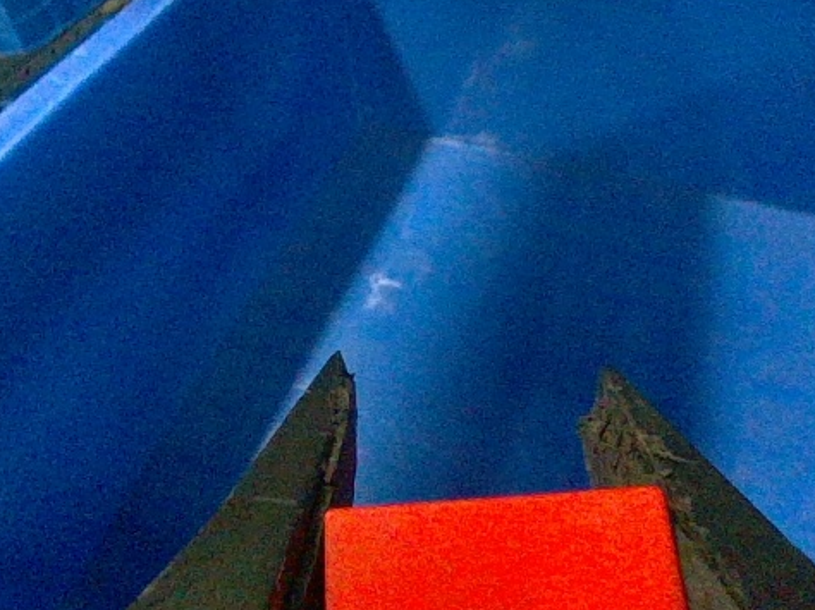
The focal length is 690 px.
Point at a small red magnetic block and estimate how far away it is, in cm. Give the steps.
Position in the image: (573, 555)
Opposite edges: (327, 555), (676, 555)
Apparent size = 676 − 327 = 349 px
Actual size ≈ 3.7 cm
Depth = focal length × actual size ÷ apparent size = 690 × 3.7 ÷ 349 = 7.3 cm
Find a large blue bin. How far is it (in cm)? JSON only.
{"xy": [489, 143], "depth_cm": 45.8}
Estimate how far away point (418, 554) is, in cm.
6.5
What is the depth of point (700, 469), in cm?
7.5
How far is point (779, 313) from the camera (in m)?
0.364
